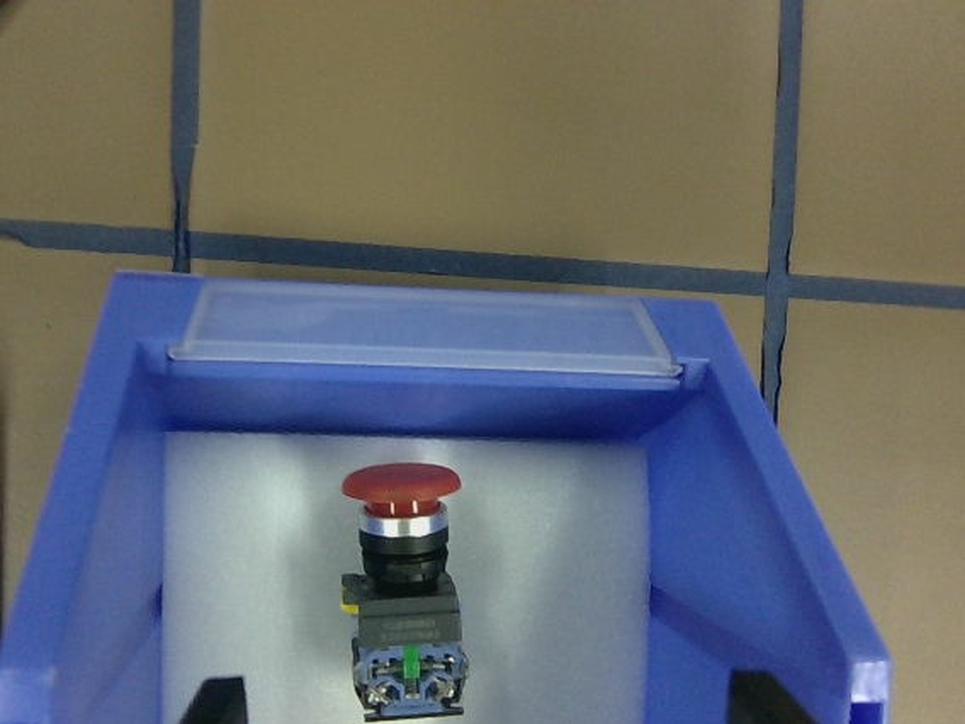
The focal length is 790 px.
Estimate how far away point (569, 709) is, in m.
0.287
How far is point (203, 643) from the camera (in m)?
0.270
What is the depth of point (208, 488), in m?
0.268
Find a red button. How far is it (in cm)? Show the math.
Pixel: (405, 488)
Edges: (342, 490), (456, 490)
Apparent span = 456 - 342 = 114 px
True span ≈ 3.7 cm
Distance = focal length * true span / apparent span = 790 * 3.7 / 114 = 25.6 cm
